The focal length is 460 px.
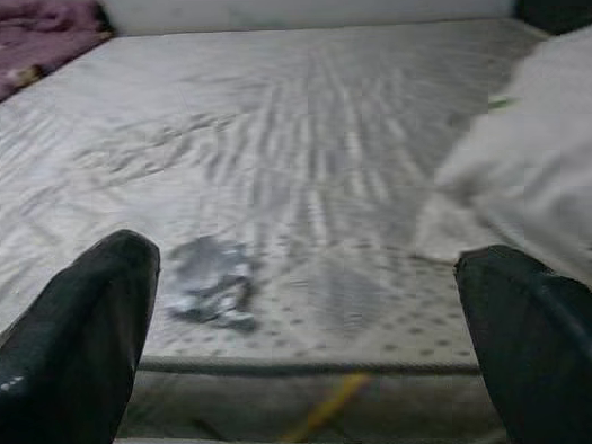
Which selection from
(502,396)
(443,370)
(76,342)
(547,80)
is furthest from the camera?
(547,80)

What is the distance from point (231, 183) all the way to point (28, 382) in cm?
54.5

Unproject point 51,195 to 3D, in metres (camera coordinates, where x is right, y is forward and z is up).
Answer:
(-0.319, 0.582, 0.034)

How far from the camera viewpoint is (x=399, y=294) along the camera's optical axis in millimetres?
404

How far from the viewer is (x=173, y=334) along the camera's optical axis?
14.61 inches

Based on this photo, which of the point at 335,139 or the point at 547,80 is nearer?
the point at 547,80

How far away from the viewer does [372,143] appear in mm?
689

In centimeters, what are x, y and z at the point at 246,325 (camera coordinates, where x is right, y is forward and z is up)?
(-4.1, 37.8, -8.6)

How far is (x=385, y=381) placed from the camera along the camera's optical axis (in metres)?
0.34

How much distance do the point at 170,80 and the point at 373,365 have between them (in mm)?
856

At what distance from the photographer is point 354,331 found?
0.37m

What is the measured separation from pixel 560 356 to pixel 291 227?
1.422 feet

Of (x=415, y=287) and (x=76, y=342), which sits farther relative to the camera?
(x=415, y=287)

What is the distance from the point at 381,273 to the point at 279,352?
0.430 ft

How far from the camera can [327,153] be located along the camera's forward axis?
0.66 metres

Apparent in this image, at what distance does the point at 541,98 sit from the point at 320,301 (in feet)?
0.93

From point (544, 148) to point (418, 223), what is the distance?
144 mm

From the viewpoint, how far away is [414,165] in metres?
0.62

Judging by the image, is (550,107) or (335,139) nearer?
(550,107)

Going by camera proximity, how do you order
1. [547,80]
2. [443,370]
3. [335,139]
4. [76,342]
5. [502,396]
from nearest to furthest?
[76,342] → [502,396] → [443,370] → [547,80] → [335,139]

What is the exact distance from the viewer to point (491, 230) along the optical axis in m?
0.42

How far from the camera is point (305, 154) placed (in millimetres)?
660

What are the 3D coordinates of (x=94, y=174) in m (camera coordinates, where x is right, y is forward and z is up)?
(-0.282, 0.629, 0.067)
